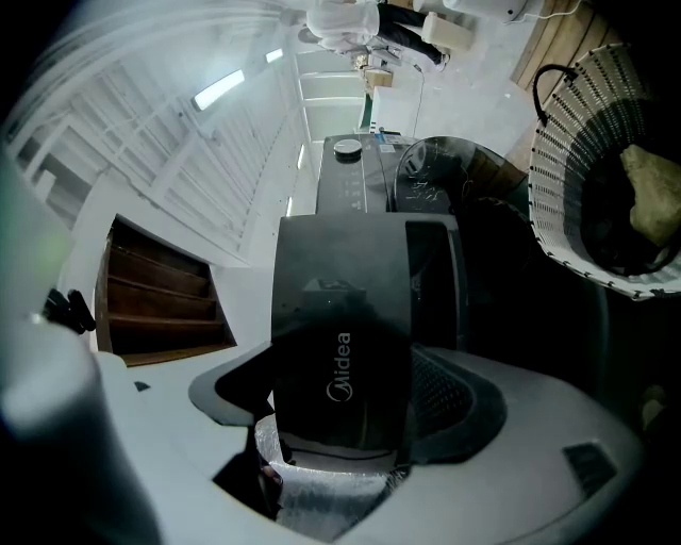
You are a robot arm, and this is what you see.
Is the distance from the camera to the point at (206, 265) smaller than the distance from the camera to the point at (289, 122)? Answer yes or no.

yes

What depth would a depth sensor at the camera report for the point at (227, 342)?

1.44m

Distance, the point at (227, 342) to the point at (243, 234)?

1.88m

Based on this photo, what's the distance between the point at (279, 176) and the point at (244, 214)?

1.79m

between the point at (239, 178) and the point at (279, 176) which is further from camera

the point at (279, 176)

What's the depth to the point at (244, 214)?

2.60m

